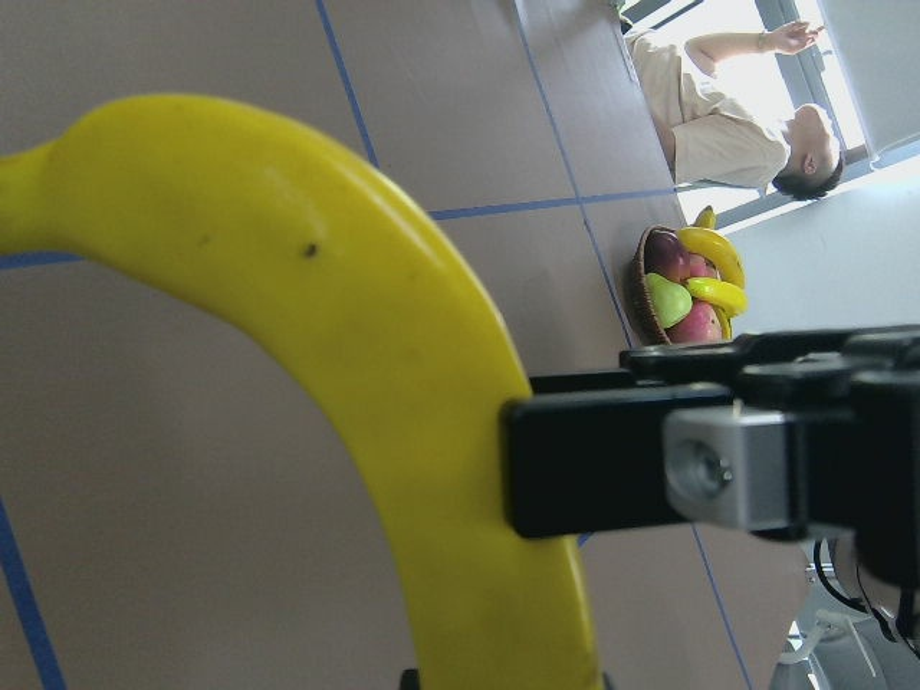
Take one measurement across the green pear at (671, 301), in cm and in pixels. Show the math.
Actual size ≈ 6.9 cm
Opposite edges: (662, 277), (679, 319)
Apparent size = sqrt((679 - 662)^2 + (319 - 277)^2) = 45 px
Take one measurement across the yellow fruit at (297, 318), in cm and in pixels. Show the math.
Actual size ≈ 12.7 cm
Opposite edges: (95, 110), (588, 619)
Apparent size = sqrt((588 - 95)^2 + (619 - 110)^2) = 709 px
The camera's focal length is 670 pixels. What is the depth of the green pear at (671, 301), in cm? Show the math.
Distance = focal length * actual size / apparent size = 670 * 6.9 / 45 = 102.7 cm
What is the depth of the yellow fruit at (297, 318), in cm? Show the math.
Distance = focal length * actual size / apparent size = 670 * 12.7 / 709 = 12.0 cm
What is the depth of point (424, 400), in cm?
11.1
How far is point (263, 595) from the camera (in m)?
0.47
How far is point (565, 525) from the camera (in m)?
0.11
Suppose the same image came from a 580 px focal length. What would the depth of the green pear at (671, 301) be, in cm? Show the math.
Distance = focal length * actual size / apparent size = 580 * 6.9 / 45 = 88.9 cm
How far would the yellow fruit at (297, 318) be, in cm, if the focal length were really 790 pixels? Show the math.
Distance = focal length * actual size / apparent size = 790 * 12.7 / 709 = 14.2 cm
